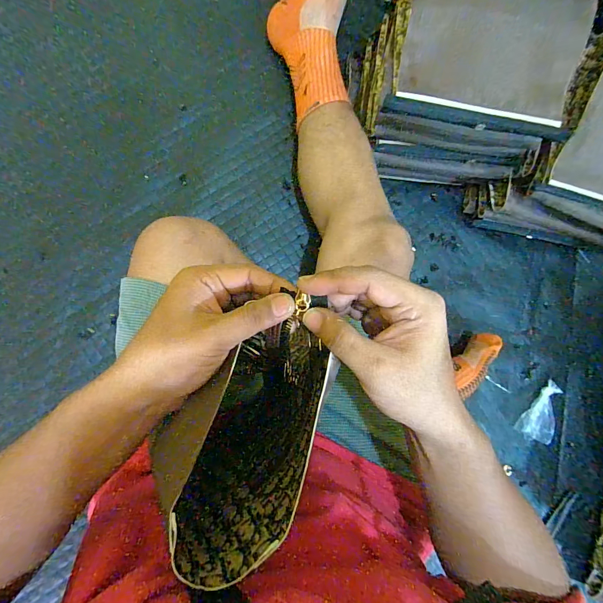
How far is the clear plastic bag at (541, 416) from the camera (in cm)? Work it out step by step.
Opposite edges: (562, 391), (526, 438)
True size ≈ 10.1 cm
Size in pixels = sqrt((562 - 526)^2 + (438 - 391)^2) = 59 px
Focal length ≈ 360 px
Distance from the camera = focal length * true size / size in pixels = 360 * 10.1 / 59 = 61.6 cm
